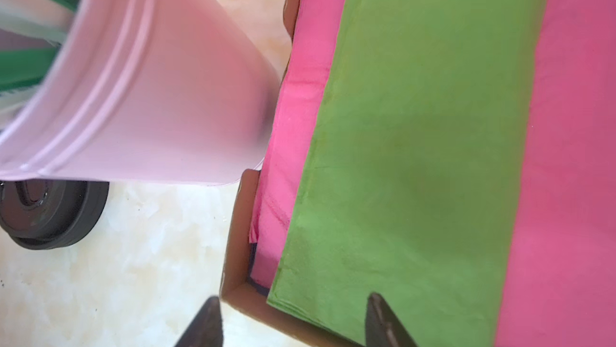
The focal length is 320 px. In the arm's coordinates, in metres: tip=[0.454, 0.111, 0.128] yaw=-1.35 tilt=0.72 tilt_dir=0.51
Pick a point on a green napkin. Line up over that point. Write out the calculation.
Green napkin: at (409, 191)
Going straight down, the gripper lands at: (322, 276)
Offset right in the image: about 0.042 m
Offset up in the image: about 0.037 m
Image right, in the arm's axes = (cos(yaw), sin(yaw)) = (cos(-1.35), sin(-1.35)) = (0.219, -0.976)
Image up, in the arm's axes = (-sin(yaw), cos(yaw)) = (0.976, 0.219)
Move = offset right * image right + offset up * image up = 0.042 * (0.219, -0.976) + 0.037 * (0.976, 0.219) = (0.045, -0.033) m
New position = tip + move = (0.454, 0.111) + (0.045, -0.033) = (0.499, 0.078) m
Distance to move = sqrt(0.045^2 + (-0.033)^2) = 0.056 m
Lined up before moving (within 0.02 m)? 0.056 >= 0.02, so no
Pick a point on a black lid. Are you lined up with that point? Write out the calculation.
Black lid: at (47, 213)
Going straight down, the gripper lands at: (322, 276)
Offset right in the image: about -0.201 m
Offset up in the image: about 0.026 m
Image right, in the arm's axes = (cos(yaw), sin(yaw)) = (cos(-1.35), sin(-1.35)) = (0.219, -0.976)
Image up, in the arm's axes = (-sin(yaw), cos(yaw)) = (0.976, 0.219)
Move = offset right * image right + offset up * image up = -0.201 * (0.219, -0.976) + 0.026 * (0.976, 0.219) = (-0.019, 0.202) m
New position = tip + move = (0.454, 0.111) + (-0.019, 0.202) = (0.435, 0.313) m
Distance to move = sqrt((-0.019)^2 + 0.202^2) = 0.203 m
Lined up (within 0.02 m)? 0.203 >= 0.02, so no
